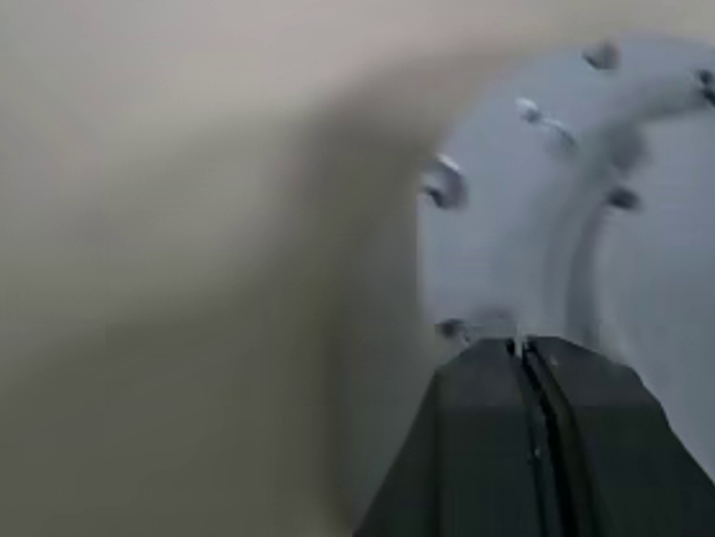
**Question:** Let me check the distance from the surface at column 541, row 340 to the surface at column 309, row 471. In cm, please. Just the number.
**Answer:** 4.4

**Question:** Order the surface at column 541, row 340 and the surface at column 122, row 191 by distance to the camera: which is closest?
**Answer:** surface at column 541, row 340

**Question:** Could you estimate how far the surface at column 700, row 70 is from the camera in cm? Just the number.
**Answer:** 13.8

